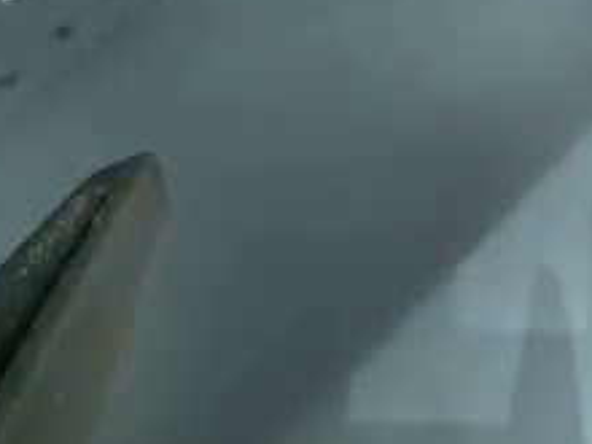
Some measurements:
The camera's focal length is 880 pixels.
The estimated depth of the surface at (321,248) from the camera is 0.277 metres.
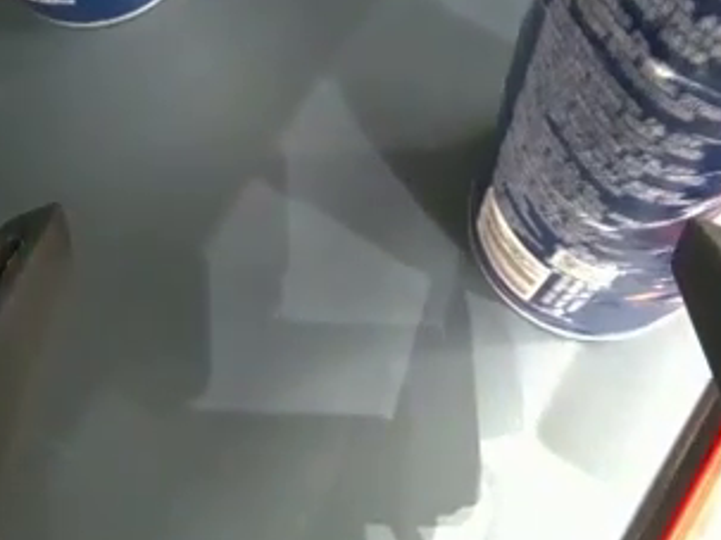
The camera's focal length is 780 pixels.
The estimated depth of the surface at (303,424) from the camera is 0.207 metres.
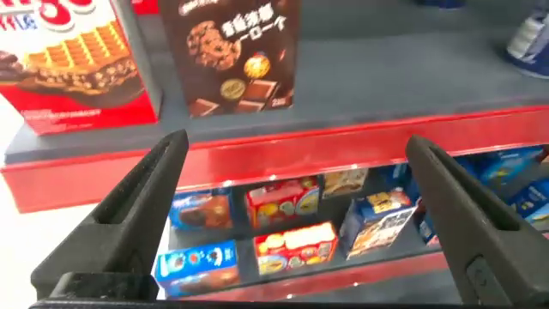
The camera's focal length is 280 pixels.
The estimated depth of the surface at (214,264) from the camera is 0.473 metres.
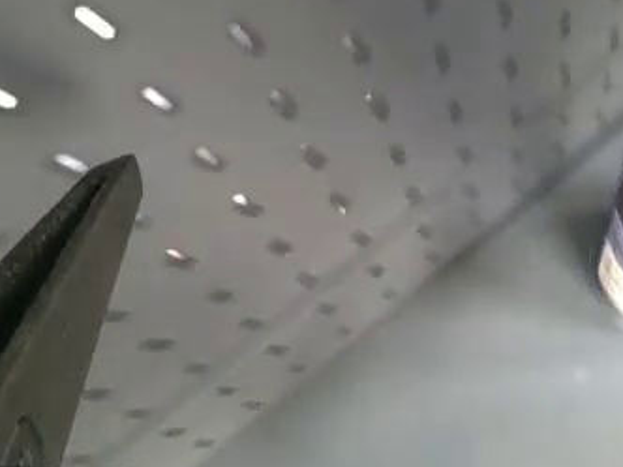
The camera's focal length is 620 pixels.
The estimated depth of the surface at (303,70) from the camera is 0.160 metres.
